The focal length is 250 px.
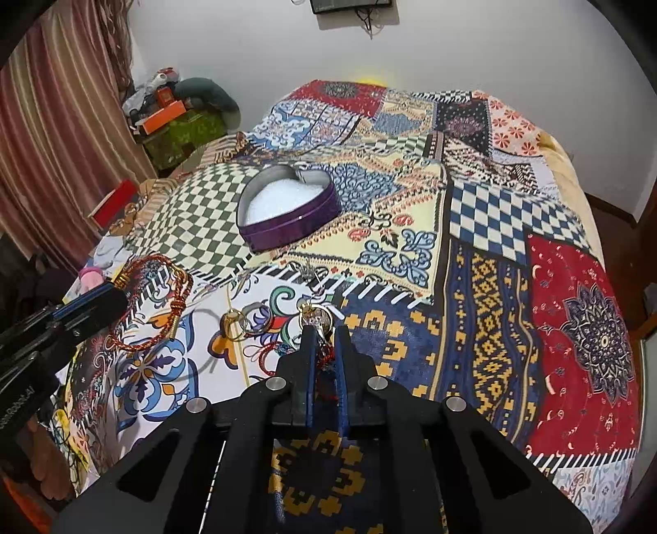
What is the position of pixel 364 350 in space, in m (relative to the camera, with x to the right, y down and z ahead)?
(0.023, 0.041, 0.127)

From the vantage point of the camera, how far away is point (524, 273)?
163mm

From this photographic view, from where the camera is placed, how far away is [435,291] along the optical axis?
151 millimetres

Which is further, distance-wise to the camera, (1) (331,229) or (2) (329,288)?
(1) (331,229)

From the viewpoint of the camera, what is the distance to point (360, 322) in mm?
138

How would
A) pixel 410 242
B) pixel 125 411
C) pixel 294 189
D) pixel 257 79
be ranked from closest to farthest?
pixel 125 411 < pixel 410 242 < pixel 294 189 < pixel 257 79

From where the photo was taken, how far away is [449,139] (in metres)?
0.348

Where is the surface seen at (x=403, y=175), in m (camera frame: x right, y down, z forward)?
(0.093, -0.108, 0.259)

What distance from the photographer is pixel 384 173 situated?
0.891 ft

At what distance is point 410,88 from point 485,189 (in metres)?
1.217

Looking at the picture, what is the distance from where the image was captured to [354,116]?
50.8 cm

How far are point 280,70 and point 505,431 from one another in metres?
1.651

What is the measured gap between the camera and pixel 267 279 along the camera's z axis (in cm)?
17.2

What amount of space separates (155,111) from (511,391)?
179.2 centimetres

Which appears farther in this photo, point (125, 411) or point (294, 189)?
point (294, 189)

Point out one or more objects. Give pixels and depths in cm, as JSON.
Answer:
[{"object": "ringed charm", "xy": [316, 318], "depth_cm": 14.7}]

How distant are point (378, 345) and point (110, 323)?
150 mm

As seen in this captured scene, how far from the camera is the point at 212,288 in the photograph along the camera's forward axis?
21.1cm
